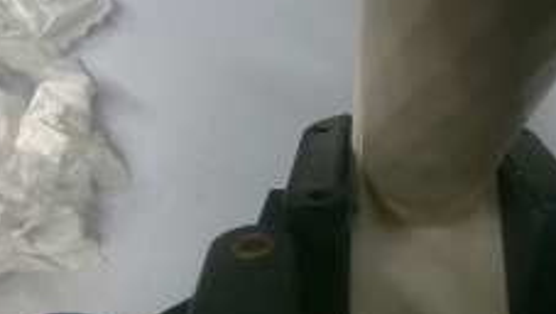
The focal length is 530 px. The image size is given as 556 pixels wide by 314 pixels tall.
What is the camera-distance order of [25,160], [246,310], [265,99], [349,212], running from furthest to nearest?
[265,99]
[25,160]
[349,212]
[246,310]

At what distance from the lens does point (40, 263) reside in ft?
0.608

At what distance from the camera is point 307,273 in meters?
0.080

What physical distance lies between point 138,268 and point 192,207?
2.5cm

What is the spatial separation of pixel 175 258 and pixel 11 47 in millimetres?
97

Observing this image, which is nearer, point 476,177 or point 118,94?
point 476,177

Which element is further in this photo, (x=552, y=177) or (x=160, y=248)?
(x=160, y=248)

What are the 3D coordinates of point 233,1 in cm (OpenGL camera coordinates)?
(-1.7, 6.4, -22.0)

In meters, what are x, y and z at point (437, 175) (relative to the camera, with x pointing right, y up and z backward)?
(0.022, -0.003, -0.072)

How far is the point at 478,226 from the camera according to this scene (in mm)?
83

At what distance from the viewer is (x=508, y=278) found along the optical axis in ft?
0.264

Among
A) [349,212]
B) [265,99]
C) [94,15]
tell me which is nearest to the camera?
[349,212]

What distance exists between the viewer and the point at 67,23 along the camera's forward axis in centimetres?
21.8

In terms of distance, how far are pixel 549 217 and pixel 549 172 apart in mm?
12

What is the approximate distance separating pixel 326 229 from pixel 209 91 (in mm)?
136

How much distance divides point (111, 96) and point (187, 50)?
3.3 cm

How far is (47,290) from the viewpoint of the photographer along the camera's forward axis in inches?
7.24

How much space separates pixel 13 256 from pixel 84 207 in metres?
0.024

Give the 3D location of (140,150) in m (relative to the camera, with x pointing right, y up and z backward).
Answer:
(-0.048, 0.002, -0.199)

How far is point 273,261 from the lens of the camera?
0.072 metres

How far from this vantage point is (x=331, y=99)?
19.9 cm

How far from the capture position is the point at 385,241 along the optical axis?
0.085 m

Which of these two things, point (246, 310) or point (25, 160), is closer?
point (246, 310)
